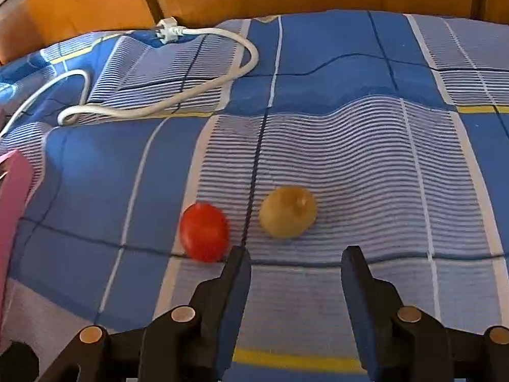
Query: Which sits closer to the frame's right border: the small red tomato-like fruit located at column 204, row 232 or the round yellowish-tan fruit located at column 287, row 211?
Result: The round yellowish-tan fruit.
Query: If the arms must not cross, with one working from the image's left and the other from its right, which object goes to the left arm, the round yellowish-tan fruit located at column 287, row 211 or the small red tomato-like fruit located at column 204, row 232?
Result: The small red tomato-like fruit.
